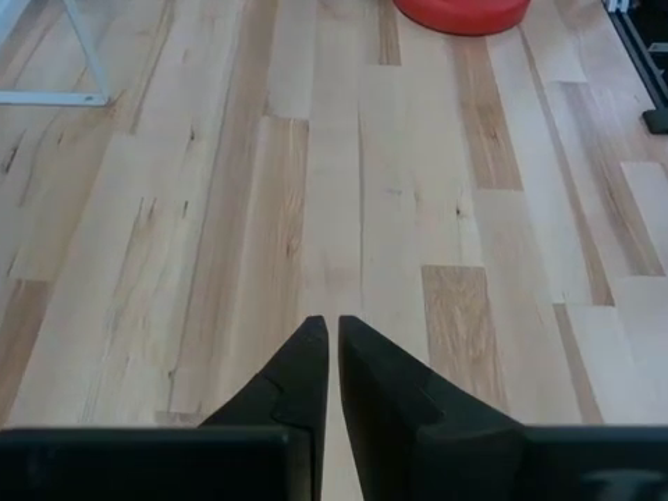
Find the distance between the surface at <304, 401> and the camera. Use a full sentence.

The surface at <304, 401> sits 6.4 centimeters from the camera.

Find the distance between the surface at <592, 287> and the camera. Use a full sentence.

The surface at <592, 287> sits 34.0 centimeters from the camera.

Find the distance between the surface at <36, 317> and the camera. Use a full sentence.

The surface at <36, 317> sits 29.5 centimeters from the camera.

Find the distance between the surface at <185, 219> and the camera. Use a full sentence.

The surface at <185, 219> sits 34.6 centimeters from the camera.

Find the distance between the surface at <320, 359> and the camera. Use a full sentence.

The surface at <320, 359> sits 8.1 centimeters from the camera.

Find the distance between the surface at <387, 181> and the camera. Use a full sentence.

The surface at <387, 181> sits 37.9 centimeters from the camera.

